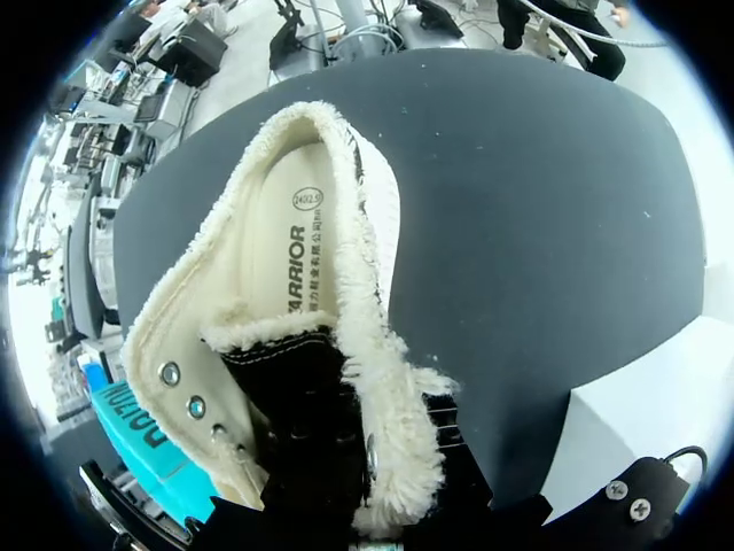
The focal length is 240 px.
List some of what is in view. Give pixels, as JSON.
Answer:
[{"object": "black tongue", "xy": [299, 396]}, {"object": "insole", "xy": [299, 247]}, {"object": "shoe", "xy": [379, 379]}]

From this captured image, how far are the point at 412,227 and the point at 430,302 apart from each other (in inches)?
2.39

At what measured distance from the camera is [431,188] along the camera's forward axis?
18.0 centimetres

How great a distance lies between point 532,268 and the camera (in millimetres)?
171

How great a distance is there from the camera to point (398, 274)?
0.192 meters

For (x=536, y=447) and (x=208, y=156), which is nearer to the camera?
(x=536, y=447)

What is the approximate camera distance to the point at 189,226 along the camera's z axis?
23.1 centimetres

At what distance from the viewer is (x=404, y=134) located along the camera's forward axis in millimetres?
179

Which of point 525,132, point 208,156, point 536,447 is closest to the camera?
point 525,132

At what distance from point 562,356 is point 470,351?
9.9cm

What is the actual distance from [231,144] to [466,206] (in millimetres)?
261

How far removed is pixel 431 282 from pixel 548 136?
0.187 meters

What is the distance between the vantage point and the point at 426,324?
19.2 cm

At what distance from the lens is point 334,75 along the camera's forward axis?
0.184 metres

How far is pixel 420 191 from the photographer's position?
182mm

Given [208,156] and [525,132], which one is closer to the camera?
[525,132]

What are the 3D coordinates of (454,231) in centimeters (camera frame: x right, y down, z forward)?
(6.3, -4.0, 18.0)

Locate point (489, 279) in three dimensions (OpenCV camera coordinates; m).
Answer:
(0.092, -0.002, 0.179)
